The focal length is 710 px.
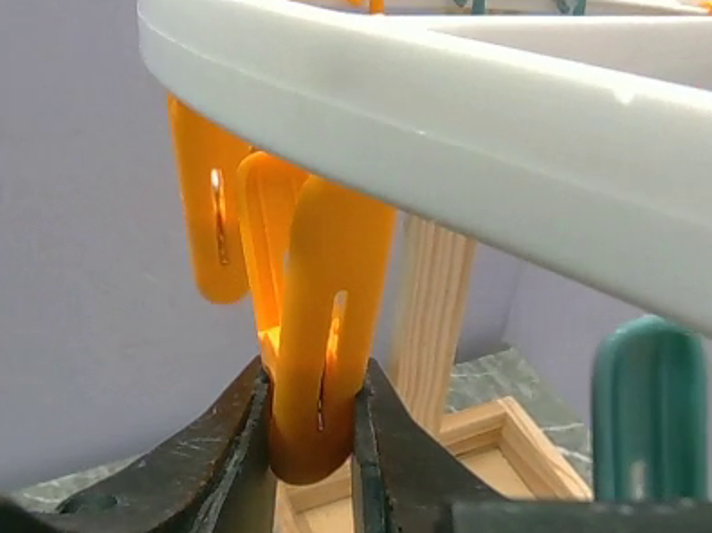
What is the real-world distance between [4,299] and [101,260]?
0.07 metres

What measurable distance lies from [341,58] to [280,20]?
0.40 inches

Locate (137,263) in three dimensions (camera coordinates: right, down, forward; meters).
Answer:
(-0.167, -0.002, 0.539)

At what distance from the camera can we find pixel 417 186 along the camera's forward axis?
0.09 meters

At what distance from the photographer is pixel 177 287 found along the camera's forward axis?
0.56 meters

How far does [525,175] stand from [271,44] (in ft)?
0.12

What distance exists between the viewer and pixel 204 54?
9.8cm

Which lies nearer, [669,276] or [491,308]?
[669,276]

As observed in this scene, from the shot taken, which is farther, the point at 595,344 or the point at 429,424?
the point at 595,344

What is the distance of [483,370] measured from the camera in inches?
28.57

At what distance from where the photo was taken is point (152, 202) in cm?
51.6

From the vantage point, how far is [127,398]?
1.977 feet

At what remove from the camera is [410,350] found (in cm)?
49.6

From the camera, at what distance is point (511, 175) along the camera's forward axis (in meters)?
0.08

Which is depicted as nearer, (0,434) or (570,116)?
(570,116)

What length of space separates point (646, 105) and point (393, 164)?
0.03 metres

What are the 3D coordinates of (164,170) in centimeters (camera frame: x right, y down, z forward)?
(-13.7, -6.9, 50.6)

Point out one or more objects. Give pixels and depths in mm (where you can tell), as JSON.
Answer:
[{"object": "hanger", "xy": [507, 94]}, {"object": "orange peg", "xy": [321, 281], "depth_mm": 106}]
